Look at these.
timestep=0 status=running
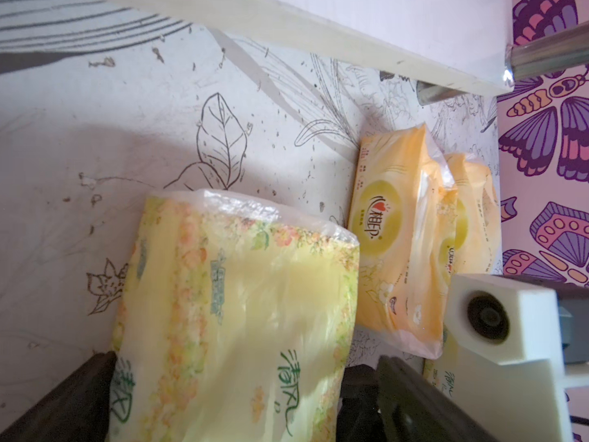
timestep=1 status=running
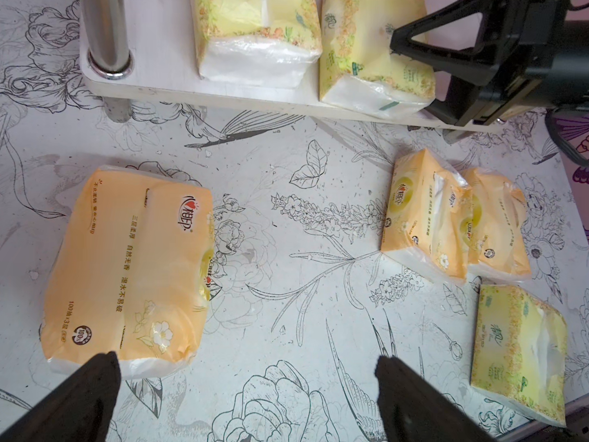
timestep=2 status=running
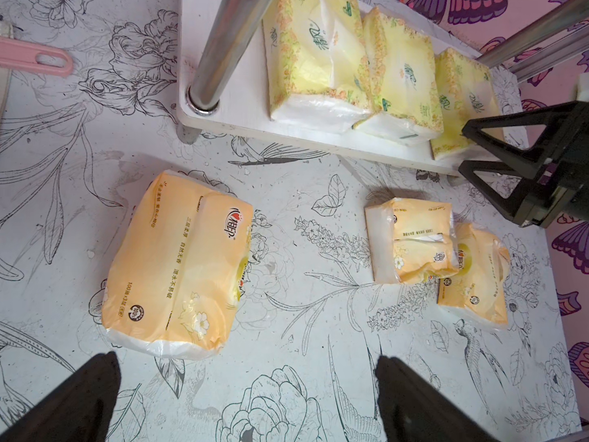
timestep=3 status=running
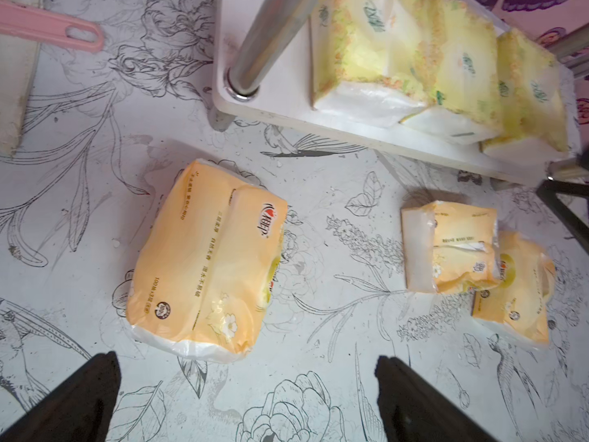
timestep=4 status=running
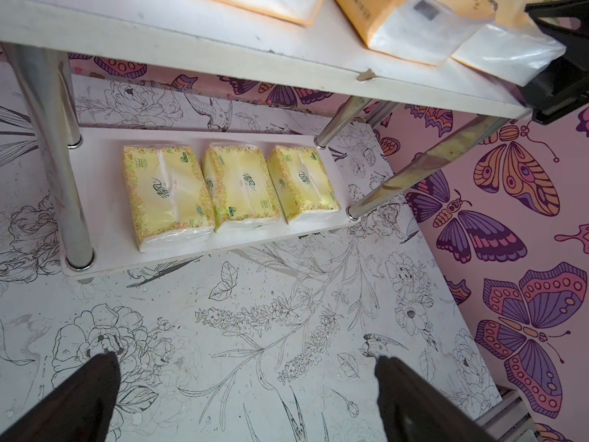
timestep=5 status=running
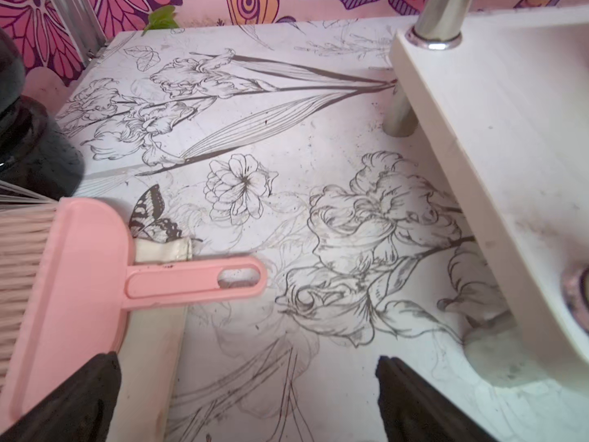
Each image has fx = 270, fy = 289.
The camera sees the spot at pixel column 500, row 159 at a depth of 0.127 m.
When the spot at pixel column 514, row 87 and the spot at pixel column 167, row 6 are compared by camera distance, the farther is the spot at pixel column 167, row 6.
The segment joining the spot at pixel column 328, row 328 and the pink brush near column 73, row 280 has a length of 0.142 m.
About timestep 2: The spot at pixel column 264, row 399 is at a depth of 0.277 m.
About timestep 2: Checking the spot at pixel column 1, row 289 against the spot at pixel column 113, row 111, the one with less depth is the spot at pixel column 1, row 289.
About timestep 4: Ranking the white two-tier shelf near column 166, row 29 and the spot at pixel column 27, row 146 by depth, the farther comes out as the spot at pixel column 27, row 146.
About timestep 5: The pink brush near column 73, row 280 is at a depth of 0.137 m.
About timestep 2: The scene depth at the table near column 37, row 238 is 0.193 m.
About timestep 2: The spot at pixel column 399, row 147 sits 0.355 m from the camera.
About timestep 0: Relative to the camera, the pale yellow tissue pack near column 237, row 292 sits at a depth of 0.087 m.
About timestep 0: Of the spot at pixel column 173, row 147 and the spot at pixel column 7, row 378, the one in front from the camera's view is the spot at pixel column 7, row 378.
